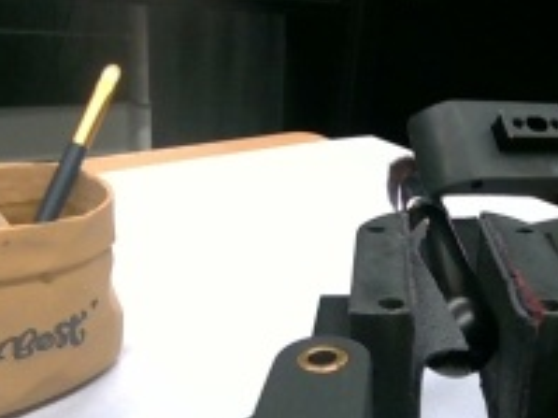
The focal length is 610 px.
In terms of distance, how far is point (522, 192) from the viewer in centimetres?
13.1

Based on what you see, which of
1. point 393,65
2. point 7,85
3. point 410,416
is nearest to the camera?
point 410,416

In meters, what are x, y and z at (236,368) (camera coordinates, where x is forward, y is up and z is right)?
(0.278, -0.072, -0.018)

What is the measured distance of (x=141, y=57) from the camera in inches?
72.23

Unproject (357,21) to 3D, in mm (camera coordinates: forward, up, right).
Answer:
(1528, 467, 199)

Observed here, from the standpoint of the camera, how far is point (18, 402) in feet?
0.785

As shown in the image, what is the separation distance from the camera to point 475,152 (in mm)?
125

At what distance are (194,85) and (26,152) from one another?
0.700 m

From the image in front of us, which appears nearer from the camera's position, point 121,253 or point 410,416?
point 410,416

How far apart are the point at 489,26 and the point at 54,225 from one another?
1.329 m

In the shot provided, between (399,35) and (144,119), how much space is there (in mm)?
772

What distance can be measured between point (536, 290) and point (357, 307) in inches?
0.96

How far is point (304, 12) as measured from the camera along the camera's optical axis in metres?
1.534

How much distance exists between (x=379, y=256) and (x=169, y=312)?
0.239m

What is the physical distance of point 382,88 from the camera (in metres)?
1.640

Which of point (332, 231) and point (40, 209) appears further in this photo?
point (332, 231)

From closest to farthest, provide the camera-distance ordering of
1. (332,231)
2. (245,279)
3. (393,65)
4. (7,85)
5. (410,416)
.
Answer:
1. (410,416)
2. (245,279)
3. (332,231)
4. (393,65)
5. (7,85)

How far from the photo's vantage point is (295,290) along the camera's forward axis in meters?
0.347

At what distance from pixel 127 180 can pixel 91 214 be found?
253 millimetres

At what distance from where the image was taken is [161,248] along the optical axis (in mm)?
384

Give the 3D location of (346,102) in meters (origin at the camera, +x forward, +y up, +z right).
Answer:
(1.597, 0.277, 0.179)

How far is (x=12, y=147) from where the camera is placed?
1758 millimetres

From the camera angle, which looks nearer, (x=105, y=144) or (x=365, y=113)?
(x=365, y=113)
